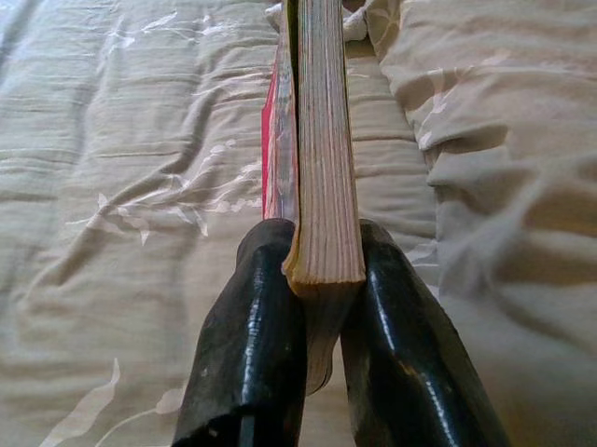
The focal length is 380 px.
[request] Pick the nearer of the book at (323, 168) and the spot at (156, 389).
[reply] book at (323, 168)
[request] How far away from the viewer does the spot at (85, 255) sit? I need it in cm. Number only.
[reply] 34.3
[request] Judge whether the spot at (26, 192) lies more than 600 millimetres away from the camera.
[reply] no
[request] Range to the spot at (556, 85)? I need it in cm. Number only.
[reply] 29.3
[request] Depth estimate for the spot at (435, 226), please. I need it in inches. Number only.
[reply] 13.4
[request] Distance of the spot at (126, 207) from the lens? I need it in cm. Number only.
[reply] 37.9
